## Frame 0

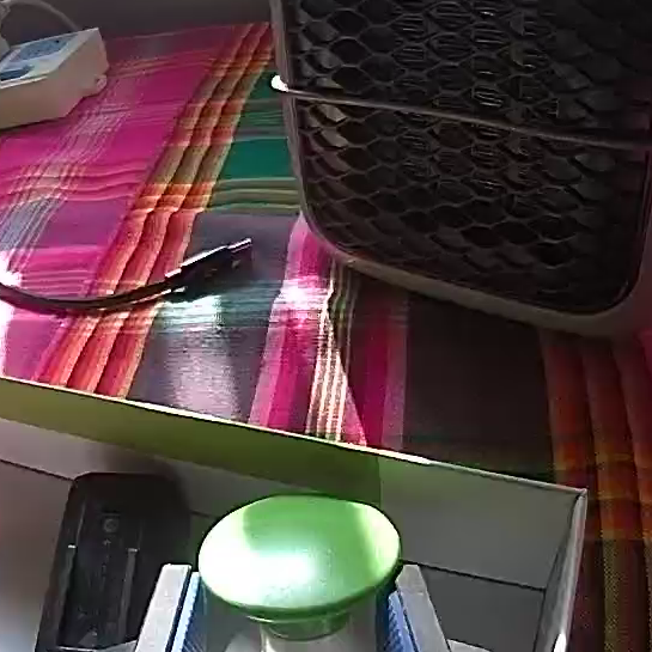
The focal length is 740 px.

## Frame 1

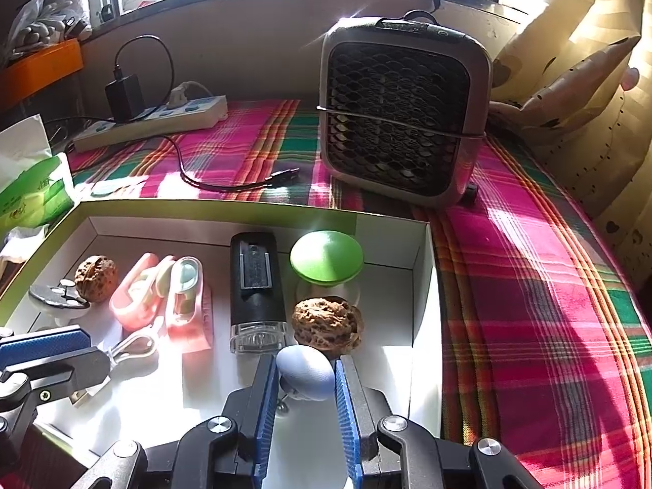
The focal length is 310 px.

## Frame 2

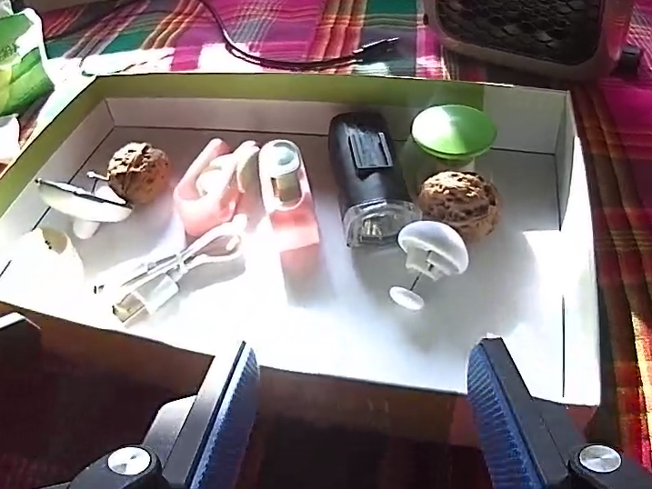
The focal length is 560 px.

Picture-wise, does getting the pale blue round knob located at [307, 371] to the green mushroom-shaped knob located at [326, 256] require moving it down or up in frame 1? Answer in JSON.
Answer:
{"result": "up"}
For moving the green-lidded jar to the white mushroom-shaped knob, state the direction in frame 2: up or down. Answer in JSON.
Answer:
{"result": "down"}
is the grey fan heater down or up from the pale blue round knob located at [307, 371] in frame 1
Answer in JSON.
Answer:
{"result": "up"}
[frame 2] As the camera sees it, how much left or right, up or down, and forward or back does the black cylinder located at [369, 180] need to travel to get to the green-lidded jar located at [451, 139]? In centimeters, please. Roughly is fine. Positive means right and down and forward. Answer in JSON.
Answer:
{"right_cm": 3, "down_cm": -2, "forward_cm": 0}
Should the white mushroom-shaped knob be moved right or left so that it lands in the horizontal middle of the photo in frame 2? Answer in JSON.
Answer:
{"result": "left"}
